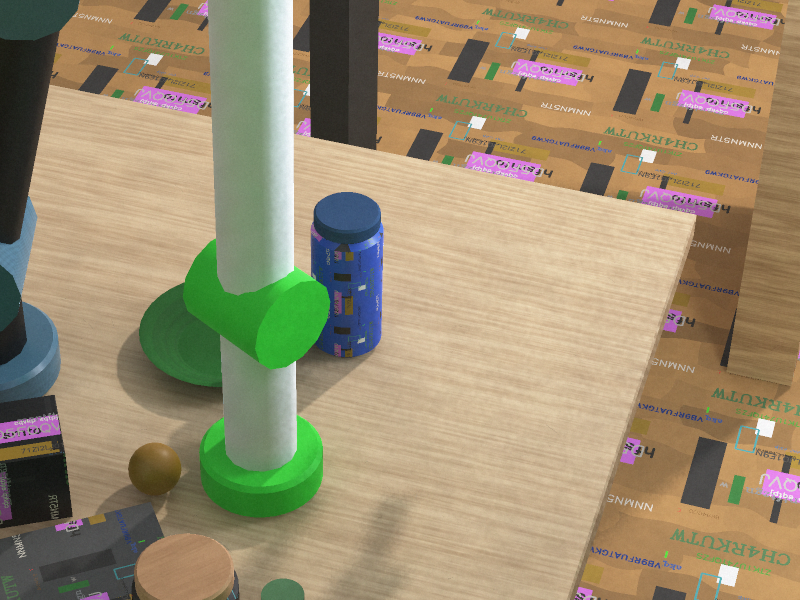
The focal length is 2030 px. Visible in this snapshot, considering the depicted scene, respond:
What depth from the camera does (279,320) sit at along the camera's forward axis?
4.960 ft

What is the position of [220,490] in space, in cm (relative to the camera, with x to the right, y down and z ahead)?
(-14.4, 15.3, 162.6)

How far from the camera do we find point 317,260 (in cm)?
172.5

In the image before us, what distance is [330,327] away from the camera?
1.76 metres

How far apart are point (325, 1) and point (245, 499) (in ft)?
4.41

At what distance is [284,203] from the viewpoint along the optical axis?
57.82 inches

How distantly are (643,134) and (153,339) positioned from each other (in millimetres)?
1808

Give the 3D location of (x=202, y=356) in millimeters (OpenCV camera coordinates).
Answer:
(-173, 49, 1778)

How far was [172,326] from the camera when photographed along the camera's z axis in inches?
70.89

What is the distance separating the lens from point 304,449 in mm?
1648

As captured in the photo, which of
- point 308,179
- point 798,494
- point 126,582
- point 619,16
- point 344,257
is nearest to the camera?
point 126,582

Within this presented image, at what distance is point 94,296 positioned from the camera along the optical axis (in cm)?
184.4

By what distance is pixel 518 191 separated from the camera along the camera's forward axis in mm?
1979

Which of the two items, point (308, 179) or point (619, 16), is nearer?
point (308, 179)

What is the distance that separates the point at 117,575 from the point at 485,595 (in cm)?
28.5

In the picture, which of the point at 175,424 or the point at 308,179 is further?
the point at 308,179

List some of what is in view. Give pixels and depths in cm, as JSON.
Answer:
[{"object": "jar", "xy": [349, 271], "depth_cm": 171.7}]

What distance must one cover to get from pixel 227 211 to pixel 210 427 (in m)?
0.27
